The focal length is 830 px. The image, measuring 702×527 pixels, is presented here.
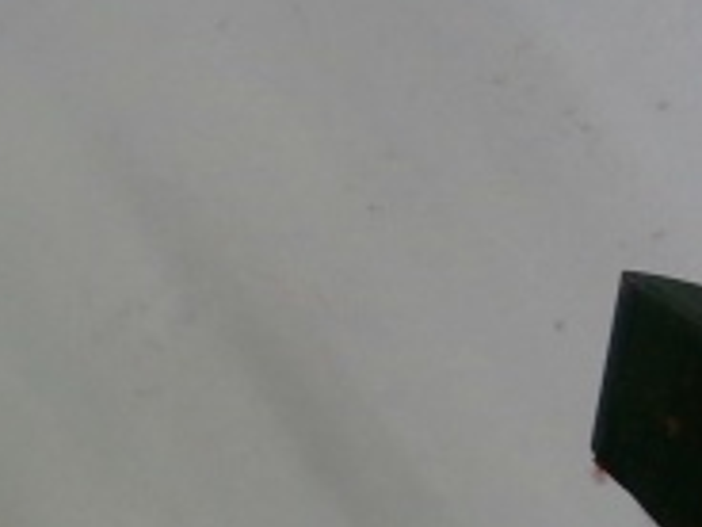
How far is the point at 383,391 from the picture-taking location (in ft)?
0.849

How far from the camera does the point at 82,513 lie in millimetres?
245

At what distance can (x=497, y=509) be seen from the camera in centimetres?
26.2

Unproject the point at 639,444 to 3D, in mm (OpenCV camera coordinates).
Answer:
(31, 20, 102)

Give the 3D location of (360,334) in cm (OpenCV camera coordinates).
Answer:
(0.1, 2.1, 25.9)

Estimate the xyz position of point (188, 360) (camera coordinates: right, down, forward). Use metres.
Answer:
(-0.051, 0.030, 0.253)

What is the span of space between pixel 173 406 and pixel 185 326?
0.025 metres

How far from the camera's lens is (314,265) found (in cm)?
25.8

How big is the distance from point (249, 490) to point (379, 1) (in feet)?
0.510

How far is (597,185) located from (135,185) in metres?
0.139

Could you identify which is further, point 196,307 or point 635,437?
point 196,307

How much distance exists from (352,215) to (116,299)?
0.254ft

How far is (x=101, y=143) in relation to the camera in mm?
253

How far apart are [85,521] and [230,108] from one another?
0.136 metres

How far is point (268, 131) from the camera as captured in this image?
259 mm

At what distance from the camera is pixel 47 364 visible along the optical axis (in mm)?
247

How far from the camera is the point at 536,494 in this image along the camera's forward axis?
264mm

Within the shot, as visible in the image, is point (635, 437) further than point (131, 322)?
No

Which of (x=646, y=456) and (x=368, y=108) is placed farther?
(x=368, y=108)

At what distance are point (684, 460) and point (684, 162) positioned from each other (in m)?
0.195

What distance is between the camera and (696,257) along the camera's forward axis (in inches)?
10.83
